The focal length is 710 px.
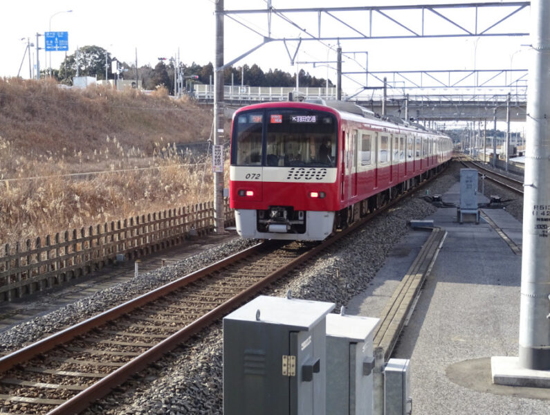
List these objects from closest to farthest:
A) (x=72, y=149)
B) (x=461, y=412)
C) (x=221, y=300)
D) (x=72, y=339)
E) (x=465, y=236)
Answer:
1. (x=461, y=412)
2. (x=72, y=339)
3. (x=221, y=300)
4. (x=465, y=236)
5. (x=72, y=149)

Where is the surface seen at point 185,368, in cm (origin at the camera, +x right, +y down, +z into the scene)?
(-77, 137, 604)

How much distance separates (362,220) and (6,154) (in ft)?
51.3

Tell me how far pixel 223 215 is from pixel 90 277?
16.7ft

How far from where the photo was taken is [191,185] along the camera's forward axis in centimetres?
2005

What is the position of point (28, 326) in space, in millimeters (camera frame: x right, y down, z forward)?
(-2642, 1280, 7609)

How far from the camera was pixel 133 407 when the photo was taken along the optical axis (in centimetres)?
514

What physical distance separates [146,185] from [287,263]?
35.5 ft

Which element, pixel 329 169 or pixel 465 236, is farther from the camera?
pixel 465 236

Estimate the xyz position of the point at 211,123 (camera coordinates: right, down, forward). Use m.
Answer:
(-4.93, -6.51, 54.91)

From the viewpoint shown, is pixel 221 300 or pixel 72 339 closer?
pixel 72 339

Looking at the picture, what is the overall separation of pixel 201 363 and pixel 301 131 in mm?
7240

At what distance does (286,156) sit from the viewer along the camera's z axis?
41.8 feet

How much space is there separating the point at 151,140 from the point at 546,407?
42.4 m

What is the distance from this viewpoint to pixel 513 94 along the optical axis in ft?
155

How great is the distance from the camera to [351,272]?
1084 cm

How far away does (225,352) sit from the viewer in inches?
130

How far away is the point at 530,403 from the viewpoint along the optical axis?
18.1 ft

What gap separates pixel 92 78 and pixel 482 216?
170ft

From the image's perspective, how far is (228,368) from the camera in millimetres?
3285

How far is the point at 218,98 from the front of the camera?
50.5 ft

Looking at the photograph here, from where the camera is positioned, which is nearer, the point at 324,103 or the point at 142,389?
the point at 142,389

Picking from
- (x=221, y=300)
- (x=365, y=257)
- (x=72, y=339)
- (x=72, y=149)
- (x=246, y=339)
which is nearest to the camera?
(x=246, y=339)
